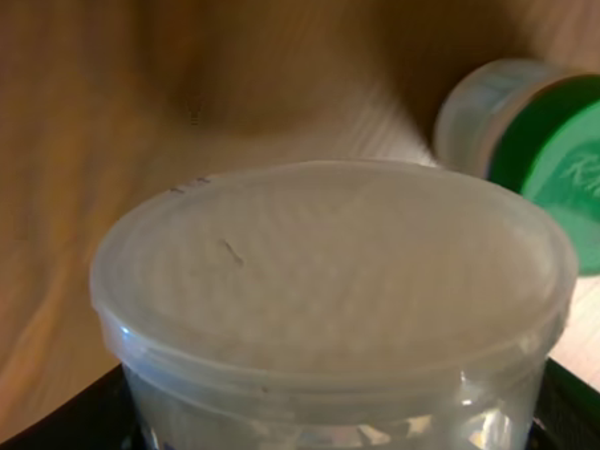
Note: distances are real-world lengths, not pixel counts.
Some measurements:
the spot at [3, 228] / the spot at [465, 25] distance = 24 centimetres
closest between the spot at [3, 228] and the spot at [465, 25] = The spot at [465, 25]
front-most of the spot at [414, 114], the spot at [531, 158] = The spot at [531, 158]
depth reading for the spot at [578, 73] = 15 centimetres
